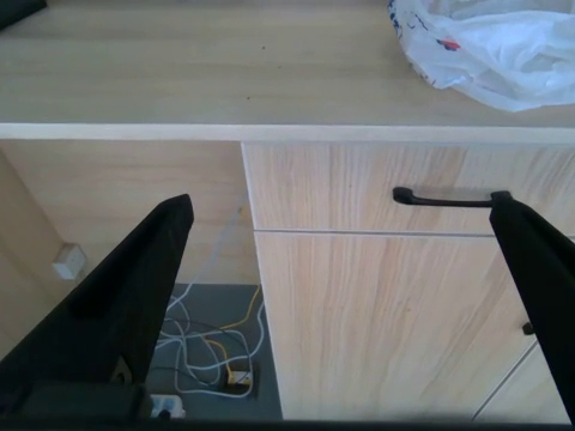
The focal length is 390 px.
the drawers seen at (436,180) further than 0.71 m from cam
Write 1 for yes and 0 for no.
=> 0
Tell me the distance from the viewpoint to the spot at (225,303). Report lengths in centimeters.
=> roughly 128.8 cm
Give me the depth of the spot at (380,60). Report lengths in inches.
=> roughly 18.2 in
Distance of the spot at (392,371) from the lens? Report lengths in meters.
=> roughly 0.713 m
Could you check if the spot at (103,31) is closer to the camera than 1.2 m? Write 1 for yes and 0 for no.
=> 1
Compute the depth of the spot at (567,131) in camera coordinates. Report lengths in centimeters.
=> roughly 35.0 cm
